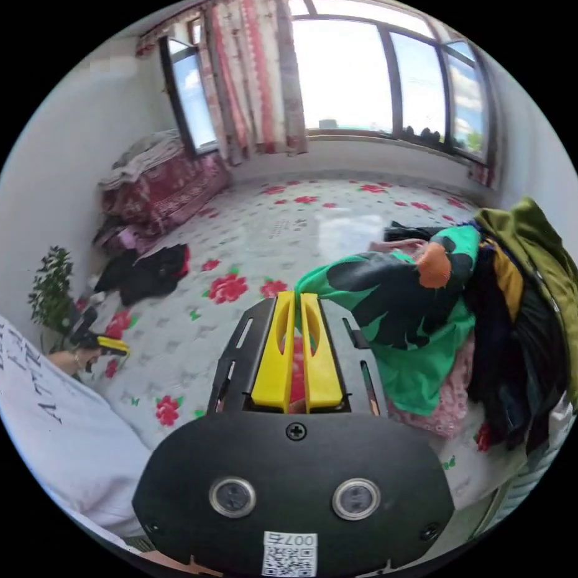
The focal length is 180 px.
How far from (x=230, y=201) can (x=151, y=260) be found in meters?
0.740

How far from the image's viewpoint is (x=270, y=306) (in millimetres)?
102

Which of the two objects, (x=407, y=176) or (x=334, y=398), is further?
(x=407, y=176)

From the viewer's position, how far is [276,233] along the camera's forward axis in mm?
713

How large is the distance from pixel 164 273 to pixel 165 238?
0.574m

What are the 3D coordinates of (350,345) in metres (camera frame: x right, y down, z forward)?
(0.029, 0.026, 0.076)

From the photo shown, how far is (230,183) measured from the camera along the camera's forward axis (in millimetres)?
1414

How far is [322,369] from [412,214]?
40.46 inches

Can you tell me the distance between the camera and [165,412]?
279mm

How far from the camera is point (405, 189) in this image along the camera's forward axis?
102.1cm

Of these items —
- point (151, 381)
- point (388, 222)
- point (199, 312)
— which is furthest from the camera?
point (388, 222)

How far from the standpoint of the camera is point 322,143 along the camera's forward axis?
3.659ft

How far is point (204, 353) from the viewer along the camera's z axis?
1.253 feet

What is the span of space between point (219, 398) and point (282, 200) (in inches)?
42.90

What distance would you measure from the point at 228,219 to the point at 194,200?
0.496 metres

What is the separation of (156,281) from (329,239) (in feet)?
2.178

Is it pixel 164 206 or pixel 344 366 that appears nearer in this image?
pixel 344 366

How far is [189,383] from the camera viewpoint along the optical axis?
0.330 metres

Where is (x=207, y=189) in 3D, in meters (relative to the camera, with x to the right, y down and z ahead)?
(-0.654, -0.813, 1.213)

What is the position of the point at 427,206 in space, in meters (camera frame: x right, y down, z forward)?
(0.862, -0.532, 0.831)

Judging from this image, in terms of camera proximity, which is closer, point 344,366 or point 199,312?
point 344,366

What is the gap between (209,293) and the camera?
52.4 centimetres

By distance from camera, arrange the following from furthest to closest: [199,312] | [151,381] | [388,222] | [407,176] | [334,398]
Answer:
[407,176] → [388,222] → [199,312] → [151,381] → [334,398]
